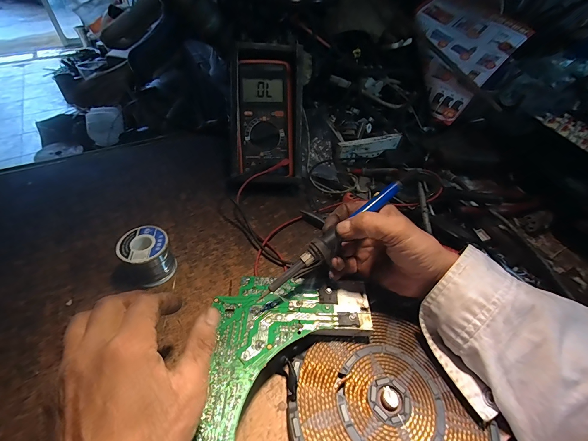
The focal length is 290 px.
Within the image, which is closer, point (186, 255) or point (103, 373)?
point (103, 373)

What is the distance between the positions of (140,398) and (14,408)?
17.2 centimetres

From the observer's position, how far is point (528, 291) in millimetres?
269

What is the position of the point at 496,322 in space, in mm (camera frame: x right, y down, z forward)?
(180, 91, 258)

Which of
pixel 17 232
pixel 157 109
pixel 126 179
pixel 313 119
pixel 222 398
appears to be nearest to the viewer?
pixel 222 398

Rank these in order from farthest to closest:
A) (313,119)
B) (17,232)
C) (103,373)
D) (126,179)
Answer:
1. (313,119)
2. (126,179)
3. (17,232)
4. (103,373)

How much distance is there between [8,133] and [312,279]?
2746mm

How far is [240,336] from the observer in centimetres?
27.8

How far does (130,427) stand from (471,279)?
28.7 cm

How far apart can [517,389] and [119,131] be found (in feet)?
6.668

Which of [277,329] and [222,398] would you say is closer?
[222,398]

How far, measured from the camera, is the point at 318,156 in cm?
52.9

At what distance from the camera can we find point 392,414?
0.849ft

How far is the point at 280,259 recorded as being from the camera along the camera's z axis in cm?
38.1

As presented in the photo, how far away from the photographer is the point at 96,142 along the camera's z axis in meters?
1.685

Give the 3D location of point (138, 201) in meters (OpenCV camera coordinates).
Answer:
(-0.233, -0.028, 0.435)

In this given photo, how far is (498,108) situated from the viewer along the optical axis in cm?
52.7

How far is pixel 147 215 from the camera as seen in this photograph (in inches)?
16.55

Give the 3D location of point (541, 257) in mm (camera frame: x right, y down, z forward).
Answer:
(324, 49, 380)

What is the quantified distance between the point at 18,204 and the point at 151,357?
38.0 cm

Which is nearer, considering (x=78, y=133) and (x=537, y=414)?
(x=537, y=414)

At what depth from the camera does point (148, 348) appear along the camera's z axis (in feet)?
0.629

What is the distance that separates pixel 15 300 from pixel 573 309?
56.9 cm
